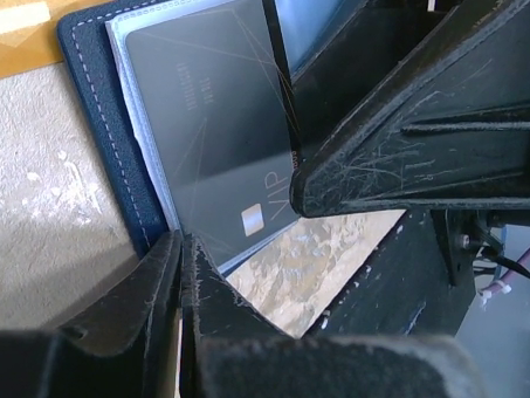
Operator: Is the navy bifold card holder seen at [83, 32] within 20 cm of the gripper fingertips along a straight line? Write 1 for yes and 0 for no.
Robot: 1
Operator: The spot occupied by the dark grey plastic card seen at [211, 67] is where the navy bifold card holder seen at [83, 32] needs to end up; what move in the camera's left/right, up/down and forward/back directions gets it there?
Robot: 3.4 cm right / 0.4 cm down / 2.3 cm forward.
